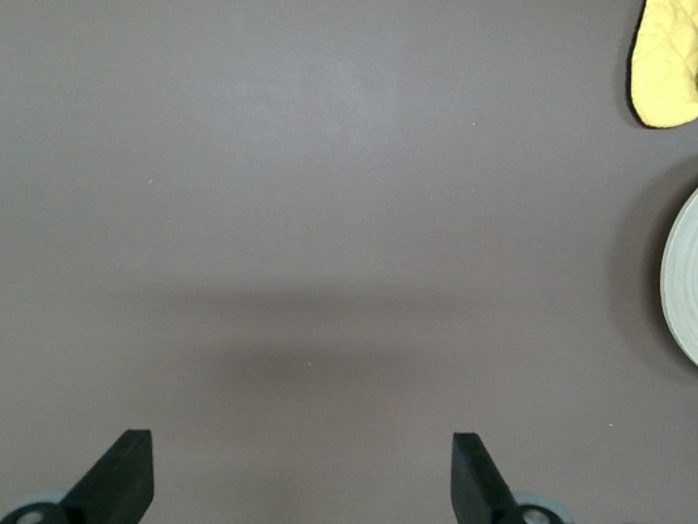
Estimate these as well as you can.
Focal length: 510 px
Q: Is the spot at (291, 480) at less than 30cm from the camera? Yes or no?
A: No.
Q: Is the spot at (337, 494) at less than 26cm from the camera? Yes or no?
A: No.
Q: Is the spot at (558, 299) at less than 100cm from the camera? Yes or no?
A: Yes.
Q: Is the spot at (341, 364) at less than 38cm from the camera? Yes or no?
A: No.
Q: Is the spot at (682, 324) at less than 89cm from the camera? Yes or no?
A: Yes.
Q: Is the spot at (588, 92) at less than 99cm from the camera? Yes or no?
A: Yes.
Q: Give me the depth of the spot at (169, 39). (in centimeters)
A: About 54.2cm.
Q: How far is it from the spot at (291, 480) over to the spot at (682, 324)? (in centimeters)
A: About 50.4cm.
